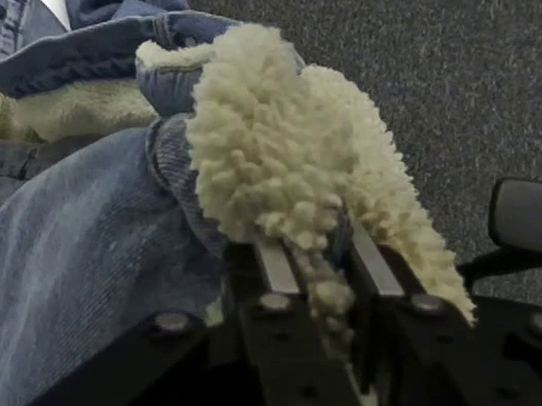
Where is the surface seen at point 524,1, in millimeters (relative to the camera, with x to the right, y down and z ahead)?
(556, -451, 1683)

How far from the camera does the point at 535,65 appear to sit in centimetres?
164.4

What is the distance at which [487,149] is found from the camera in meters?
1.580

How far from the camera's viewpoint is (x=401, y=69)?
5.278 ft

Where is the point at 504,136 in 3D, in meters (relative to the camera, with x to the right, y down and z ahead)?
(0.484, -0.142, 1.593)

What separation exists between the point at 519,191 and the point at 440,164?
734 millimetres

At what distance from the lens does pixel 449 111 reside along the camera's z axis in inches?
62.78

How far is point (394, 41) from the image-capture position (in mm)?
1626

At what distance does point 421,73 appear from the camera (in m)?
1.612

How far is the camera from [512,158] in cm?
158.2

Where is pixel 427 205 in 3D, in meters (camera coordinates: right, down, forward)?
(0.315, 0.003, 1.534)

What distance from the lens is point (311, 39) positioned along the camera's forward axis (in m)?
1.606

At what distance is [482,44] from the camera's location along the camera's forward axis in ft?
5.399
